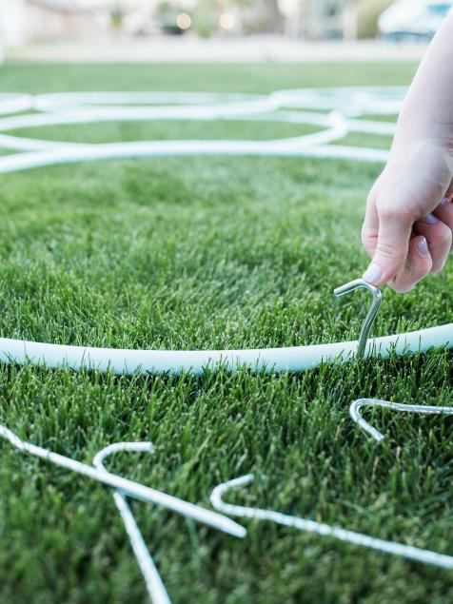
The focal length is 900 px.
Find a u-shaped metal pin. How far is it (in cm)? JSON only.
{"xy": [370, 311], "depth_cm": 72.6}
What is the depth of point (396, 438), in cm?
67.7
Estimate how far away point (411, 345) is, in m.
0.78
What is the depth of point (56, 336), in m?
0.80
